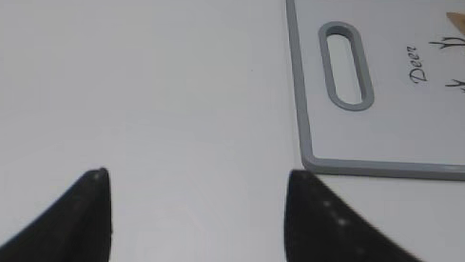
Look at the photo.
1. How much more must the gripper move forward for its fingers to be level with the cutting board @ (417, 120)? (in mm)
262 mm
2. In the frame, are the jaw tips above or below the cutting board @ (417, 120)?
below
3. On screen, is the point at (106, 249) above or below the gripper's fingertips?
below
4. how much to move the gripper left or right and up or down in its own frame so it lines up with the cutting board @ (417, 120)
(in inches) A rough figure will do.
7 in to the right and 4 in down
